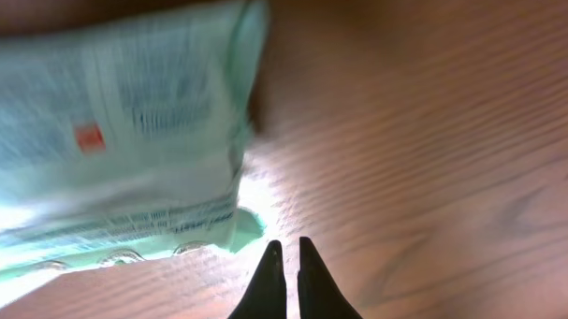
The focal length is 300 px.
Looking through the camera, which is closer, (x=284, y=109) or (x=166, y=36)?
(x=166, y=36)

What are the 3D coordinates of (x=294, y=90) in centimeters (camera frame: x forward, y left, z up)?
(11.3, -0.4, 2.6)

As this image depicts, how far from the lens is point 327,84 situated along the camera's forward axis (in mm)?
116

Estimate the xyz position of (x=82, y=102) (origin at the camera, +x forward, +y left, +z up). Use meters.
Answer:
(0.093, 0.062, 0.018)

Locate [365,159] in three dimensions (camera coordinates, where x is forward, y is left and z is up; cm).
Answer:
(13.7, -3.7, 0.0)

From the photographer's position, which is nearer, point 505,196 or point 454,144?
point 454,144

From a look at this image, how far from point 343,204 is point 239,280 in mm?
63

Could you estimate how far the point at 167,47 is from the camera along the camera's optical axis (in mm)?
93

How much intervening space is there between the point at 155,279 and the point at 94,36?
0.101 meters

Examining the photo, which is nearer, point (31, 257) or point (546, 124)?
point (31, 257)

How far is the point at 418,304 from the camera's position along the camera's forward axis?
0.658 feet

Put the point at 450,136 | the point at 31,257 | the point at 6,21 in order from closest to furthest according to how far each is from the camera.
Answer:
the point at 6,21 → the point at 31,257 → the point at 450,136

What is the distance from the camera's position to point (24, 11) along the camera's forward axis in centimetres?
8.3

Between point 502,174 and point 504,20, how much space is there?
0.083 metres

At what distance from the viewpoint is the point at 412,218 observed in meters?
0.162

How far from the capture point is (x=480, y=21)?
12.1 centimetres

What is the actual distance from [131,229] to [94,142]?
0.037m

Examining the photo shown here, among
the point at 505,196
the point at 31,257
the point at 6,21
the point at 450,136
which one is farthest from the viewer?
the point at 505,196

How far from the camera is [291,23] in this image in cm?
10.3

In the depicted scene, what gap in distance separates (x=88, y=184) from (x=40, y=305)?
6.7 cm

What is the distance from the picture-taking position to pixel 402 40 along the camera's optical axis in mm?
116

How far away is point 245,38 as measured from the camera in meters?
0.100

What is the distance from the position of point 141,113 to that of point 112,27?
27mm
